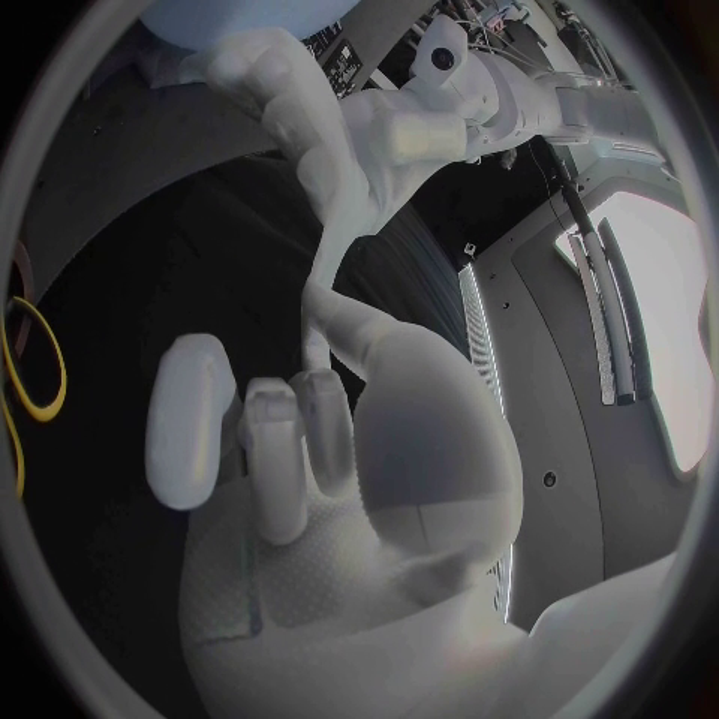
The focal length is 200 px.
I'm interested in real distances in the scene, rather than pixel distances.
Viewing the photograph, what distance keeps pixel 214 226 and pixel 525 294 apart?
2336 mm

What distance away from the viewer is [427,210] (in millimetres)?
2409

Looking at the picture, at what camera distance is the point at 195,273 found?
41.2 centimetres

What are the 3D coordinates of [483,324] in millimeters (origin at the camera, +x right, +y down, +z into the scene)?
(1368, -300, 1874)

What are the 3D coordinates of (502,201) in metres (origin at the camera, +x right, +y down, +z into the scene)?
(1.961, -1.674, 1.927)

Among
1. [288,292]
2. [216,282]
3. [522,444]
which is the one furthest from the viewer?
[522,444]

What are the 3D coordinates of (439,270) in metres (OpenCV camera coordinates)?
(0.936, -0.782, 2.009)

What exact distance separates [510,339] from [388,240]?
128.3 cm

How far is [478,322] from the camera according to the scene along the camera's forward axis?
1.939 meters

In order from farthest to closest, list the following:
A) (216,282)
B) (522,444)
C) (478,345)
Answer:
(478,345), (522,444), (216,282)

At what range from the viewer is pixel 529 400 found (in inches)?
43.59

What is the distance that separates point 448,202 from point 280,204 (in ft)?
8.280

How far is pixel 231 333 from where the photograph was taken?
0.456m

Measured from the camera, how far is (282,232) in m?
0.659

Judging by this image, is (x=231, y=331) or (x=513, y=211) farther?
(x=513, y=211)

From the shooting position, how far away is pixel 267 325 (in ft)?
1.750

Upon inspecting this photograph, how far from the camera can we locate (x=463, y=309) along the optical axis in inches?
86.78

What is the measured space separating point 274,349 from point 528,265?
8.020ft

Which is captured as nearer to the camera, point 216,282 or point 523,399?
point 216,282

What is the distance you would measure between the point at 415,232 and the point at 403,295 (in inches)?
42.29

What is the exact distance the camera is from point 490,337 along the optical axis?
1710 mm

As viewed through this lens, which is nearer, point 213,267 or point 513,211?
point 213,267

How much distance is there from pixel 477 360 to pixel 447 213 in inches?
68.16
